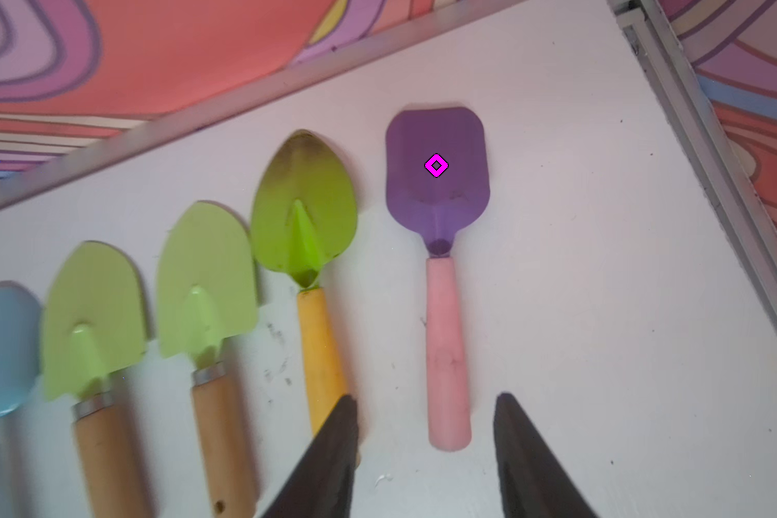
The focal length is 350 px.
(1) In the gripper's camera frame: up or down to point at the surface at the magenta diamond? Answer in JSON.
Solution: {"estimate": "up"}
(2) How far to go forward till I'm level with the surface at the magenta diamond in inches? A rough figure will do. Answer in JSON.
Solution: {"estimate_in": 6}
